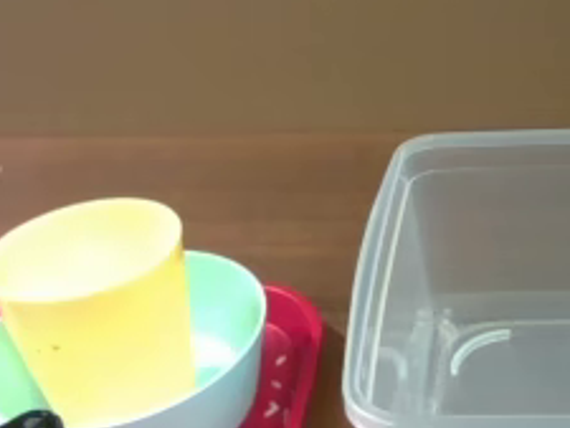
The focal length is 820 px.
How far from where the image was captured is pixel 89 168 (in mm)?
650

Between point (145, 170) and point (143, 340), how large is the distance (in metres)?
0.300

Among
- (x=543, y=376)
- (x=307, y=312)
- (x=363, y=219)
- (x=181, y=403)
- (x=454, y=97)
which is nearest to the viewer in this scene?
(x=181, y=403)

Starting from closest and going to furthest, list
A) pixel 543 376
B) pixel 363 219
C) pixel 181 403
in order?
pixel 181 403, pixel 543 376, pixel 363 219

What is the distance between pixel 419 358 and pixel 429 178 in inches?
3.06

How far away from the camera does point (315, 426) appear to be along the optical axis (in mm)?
372

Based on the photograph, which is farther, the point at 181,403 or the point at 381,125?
the point at 381,125

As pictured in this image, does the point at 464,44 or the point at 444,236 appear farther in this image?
the point at 464,44

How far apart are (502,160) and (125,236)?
0.531 ft

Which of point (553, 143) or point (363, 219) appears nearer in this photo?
point (553, 143)

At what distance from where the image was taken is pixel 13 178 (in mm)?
655

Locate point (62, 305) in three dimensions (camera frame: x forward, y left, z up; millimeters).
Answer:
(322, 77, -32)

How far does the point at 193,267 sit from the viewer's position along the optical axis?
1.355ft

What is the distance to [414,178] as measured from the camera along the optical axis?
0.353 m

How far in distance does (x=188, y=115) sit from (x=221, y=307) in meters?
0.294

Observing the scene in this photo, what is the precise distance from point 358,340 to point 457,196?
0.134m

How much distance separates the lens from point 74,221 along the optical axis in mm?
374

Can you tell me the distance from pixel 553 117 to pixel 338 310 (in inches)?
9.91

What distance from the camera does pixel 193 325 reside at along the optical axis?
0.410 m

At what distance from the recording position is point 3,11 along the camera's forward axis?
2.198 feet

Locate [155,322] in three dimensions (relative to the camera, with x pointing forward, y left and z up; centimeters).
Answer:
(34.9, 4.8, -4.2)

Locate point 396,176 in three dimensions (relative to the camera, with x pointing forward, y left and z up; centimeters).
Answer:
(34.0, -4.7, 1.6)

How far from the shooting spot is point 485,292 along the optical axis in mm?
393
